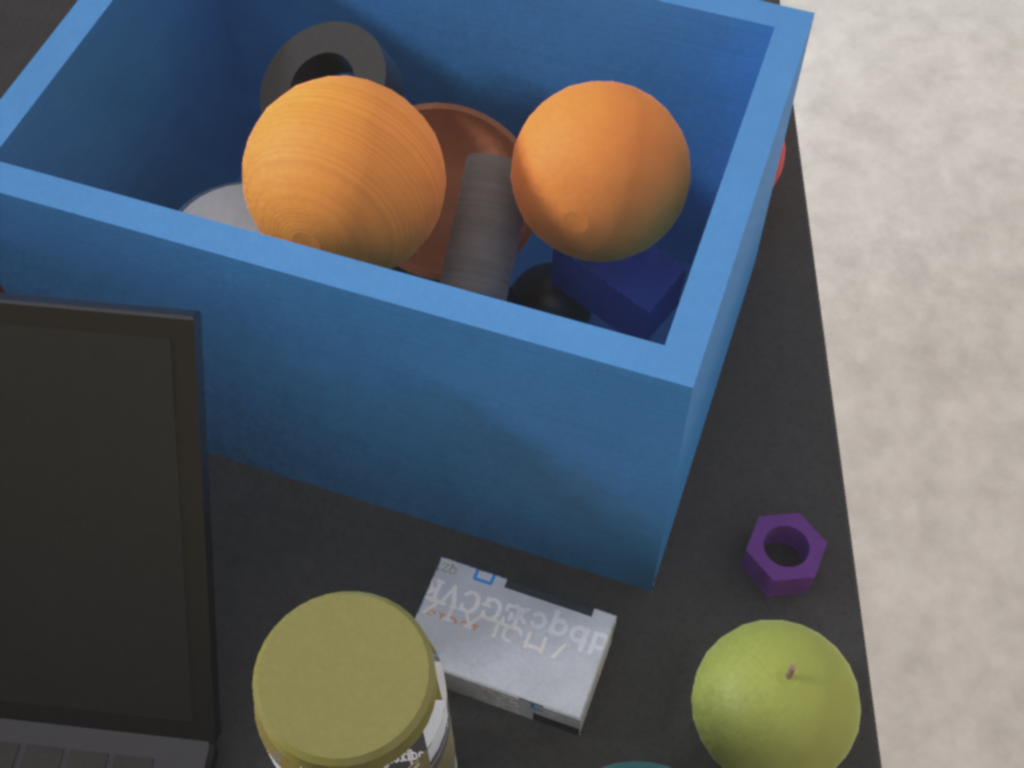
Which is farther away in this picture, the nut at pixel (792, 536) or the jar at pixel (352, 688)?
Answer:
nut
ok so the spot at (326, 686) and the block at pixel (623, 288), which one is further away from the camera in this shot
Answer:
block at pixel (623, 288)
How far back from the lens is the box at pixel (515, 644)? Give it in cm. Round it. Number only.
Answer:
55
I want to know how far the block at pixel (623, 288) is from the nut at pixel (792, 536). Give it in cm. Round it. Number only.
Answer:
14
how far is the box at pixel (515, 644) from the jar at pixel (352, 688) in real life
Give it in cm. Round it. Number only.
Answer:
14
